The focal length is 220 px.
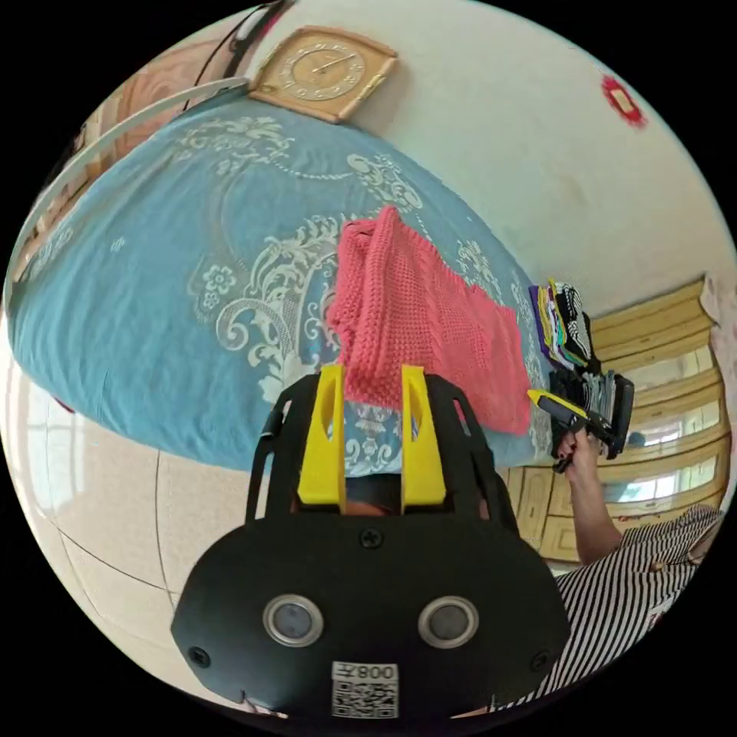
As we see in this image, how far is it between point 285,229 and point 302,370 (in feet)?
0.718

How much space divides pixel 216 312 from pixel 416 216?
52.6 cm

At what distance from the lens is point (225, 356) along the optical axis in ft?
0.654

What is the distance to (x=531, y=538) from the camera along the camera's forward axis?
116.8 cm

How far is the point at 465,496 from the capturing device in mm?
61

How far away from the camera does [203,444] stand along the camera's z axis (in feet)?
0.571

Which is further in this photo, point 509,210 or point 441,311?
point 509,210

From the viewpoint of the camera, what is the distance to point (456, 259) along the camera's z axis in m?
0.527

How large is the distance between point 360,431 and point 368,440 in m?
0.016

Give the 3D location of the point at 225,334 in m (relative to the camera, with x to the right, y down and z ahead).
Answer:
(-0.160, -0.044, 0.203)

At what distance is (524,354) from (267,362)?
0.825m

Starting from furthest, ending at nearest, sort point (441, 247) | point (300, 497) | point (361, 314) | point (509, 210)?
point (509, 210), point (441, 247), point (361, 314), point (300, 497)

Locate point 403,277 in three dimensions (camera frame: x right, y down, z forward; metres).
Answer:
(0.049, -0.150, 0.312)

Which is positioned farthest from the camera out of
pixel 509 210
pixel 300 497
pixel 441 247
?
pixel 509 210

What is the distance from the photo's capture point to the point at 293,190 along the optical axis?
287mm

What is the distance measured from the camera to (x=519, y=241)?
0.833 m

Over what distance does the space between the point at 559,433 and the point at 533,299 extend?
691 mm

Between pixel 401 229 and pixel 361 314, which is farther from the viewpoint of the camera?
pixel 401 229

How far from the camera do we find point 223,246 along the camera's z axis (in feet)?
0.696

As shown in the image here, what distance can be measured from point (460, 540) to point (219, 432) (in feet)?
0.738

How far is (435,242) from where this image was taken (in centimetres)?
48.6

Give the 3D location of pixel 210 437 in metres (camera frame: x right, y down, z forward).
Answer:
(-0.162, 0.063, 0.177)

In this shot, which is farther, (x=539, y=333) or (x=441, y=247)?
(x=539, y=333)
